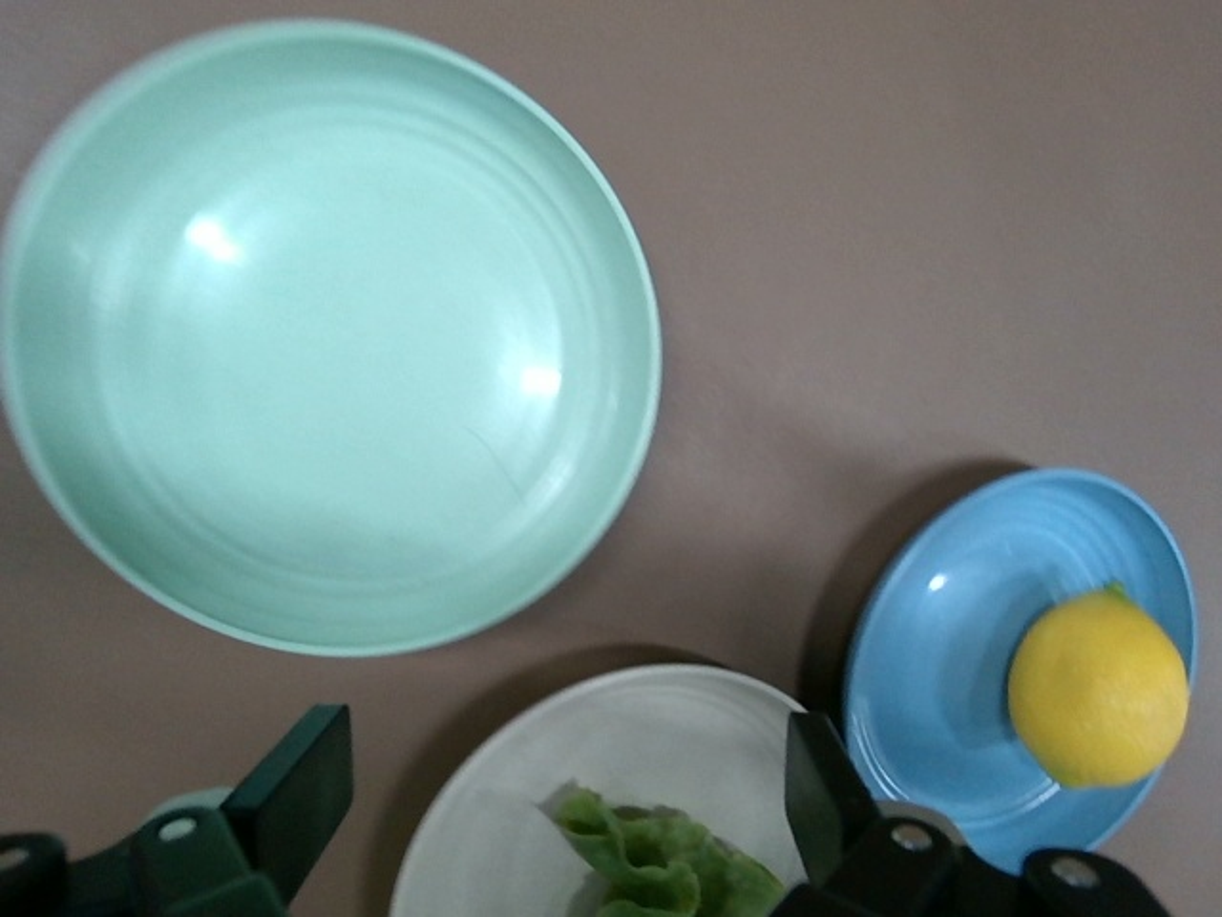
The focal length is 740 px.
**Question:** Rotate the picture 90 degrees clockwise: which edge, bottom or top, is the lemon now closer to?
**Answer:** bottom

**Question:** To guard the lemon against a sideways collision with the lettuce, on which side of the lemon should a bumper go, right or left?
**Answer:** left

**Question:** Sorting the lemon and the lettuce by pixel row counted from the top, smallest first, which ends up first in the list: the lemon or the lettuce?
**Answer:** the lemon

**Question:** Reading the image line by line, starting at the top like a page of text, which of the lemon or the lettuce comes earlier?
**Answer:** the lemon

